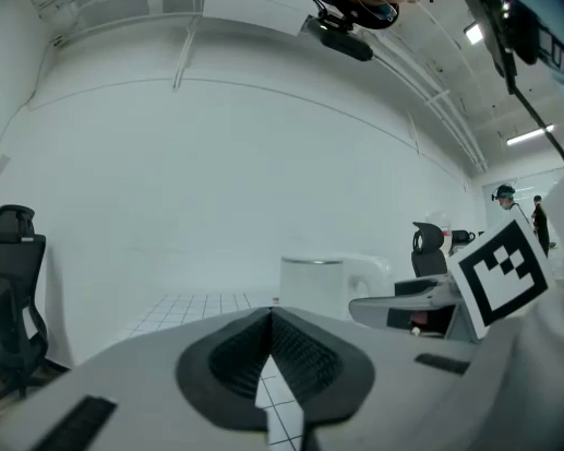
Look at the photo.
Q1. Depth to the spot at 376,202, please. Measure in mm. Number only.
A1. 1155

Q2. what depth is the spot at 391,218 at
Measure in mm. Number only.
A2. 1203

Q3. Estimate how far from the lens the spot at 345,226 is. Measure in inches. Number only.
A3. 40.8

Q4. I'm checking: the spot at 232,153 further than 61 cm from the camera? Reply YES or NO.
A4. YES

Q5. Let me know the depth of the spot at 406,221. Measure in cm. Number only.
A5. 128.2

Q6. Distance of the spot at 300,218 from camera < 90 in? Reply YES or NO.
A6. YES

